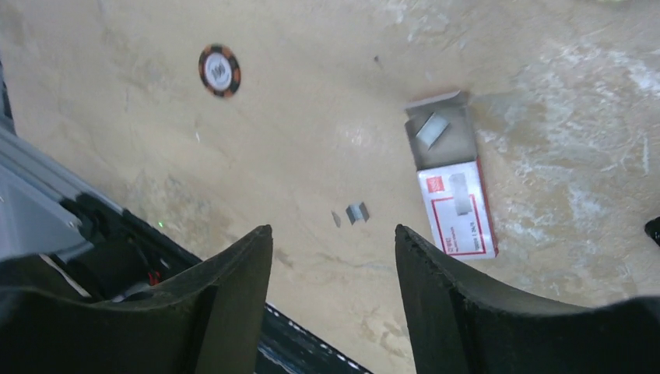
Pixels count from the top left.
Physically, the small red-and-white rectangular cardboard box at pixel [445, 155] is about 109 mm in length.
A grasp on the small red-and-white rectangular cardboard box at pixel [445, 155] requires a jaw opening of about 38 mm.
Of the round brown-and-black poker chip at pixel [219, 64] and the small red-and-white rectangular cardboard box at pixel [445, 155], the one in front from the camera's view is the small red-and-white rectangular cardboard box.
